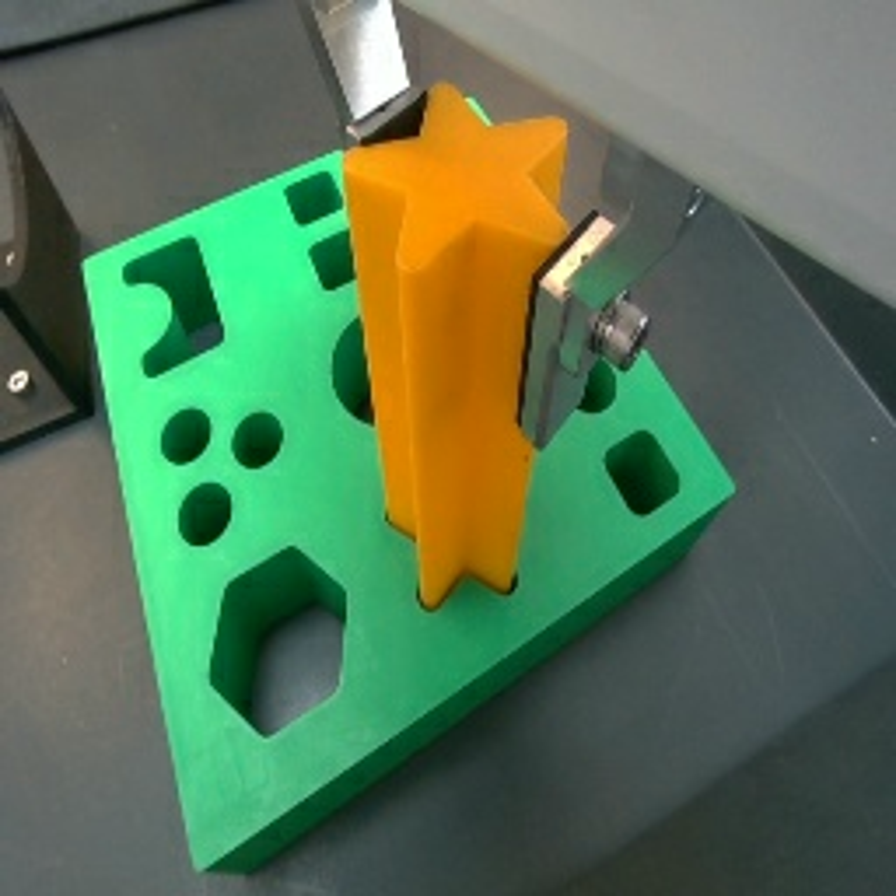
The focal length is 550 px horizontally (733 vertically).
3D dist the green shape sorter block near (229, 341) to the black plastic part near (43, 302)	10.2 centimeters
